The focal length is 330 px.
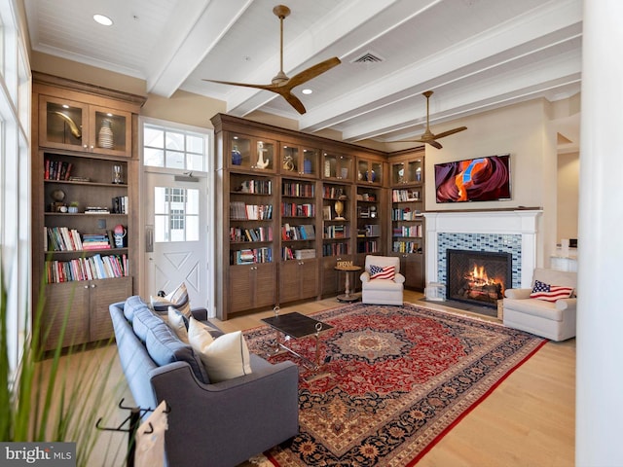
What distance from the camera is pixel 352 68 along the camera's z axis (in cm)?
406

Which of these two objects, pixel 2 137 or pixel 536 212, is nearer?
pixel 2 137

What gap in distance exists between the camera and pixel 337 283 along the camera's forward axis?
6.29m

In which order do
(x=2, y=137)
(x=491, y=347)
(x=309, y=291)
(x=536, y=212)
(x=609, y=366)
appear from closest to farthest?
(x=609, y=366) → (x=2, y=137) → (x=491, y=347) → (x=536, y=212) → (x=309, y=291)

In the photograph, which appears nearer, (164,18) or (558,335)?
(164,18)

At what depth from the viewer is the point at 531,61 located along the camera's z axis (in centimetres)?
373

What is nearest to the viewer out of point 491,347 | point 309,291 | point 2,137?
point 2,137

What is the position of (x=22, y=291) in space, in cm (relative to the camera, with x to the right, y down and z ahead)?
(-255, 51, 289)

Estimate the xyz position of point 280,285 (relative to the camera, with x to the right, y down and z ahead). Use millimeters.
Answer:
(-511, 868, 5449)

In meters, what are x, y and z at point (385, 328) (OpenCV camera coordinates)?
(0.99, 1.26, 4.36)

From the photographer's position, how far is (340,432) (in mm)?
2270

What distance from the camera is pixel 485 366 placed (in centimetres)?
327

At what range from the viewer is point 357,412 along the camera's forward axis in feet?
8.23

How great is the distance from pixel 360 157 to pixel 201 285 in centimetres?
391

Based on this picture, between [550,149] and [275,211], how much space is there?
4338mm

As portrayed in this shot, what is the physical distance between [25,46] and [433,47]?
394 cm

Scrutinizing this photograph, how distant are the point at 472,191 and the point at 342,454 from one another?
15.6ft

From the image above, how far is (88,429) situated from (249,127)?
4.82 m

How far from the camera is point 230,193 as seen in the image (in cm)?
496

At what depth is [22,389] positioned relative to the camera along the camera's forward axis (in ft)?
2.02

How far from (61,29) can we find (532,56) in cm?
493

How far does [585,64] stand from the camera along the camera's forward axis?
109 cm
